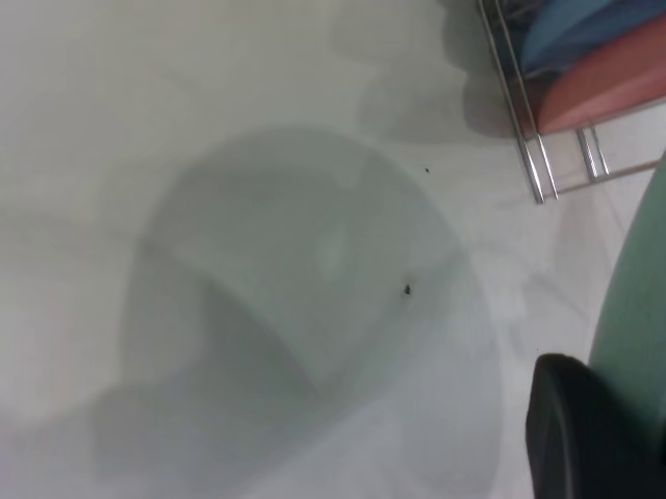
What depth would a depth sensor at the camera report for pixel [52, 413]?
6.7 inches
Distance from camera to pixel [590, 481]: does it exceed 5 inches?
no
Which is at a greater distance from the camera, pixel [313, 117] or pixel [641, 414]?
pixel [313, 117]
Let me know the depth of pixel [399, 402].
10.5 inches
